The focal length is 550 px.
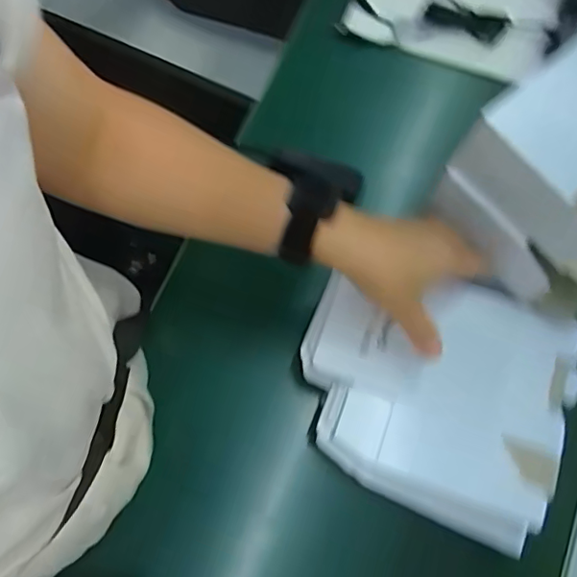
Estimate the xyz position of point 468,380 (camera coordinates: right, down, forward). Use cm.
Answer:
(14.0, 7.4, 44.6)

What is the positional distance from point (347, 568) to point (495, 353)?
0.699ft

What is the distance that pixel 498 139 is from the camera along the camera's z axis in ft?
1.292

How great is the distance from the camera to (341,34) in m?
0.609

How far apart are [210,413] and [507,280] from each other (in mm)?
271

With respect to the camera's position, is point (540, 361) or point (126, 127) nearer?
point (126, 127)

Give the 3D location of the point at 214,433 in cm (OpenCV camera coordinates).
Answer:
(-6.6, 12.9, 47.3)

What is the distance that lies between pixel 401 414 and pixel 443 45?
416 mm

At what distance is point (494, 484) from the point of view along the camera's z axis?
15.98 inches

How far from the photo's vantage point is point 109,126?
319mm

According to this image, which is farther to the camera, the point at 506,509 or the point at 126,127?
the point at 506,509

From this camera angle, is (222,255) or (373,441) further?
(222,255)

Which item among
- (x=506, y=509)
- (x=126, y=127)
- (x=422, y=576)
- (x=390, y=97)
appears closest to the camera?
(x=126, y=127)

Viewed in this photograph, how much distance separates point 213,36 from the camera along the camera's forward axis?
1143 mm

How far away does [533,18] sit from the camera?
0.632 m

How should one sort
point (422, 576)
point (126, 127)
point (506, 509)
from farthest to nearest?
point (422, 576), point (506, 509), point (126, 127)

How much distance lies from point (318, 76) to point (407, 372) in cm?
36.0

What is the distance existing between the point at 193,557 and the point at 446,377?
252 mm

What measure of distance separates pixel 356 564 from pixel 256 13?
0.989 meters

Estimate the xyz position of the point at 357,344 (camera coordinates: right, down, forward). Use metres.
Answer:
(0.054, 0.046, 0.448)

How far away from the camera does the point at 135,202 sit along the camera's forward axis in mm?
348

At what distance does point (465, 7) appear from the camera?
2.071ft

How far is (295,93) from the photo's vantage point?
2.156 ft
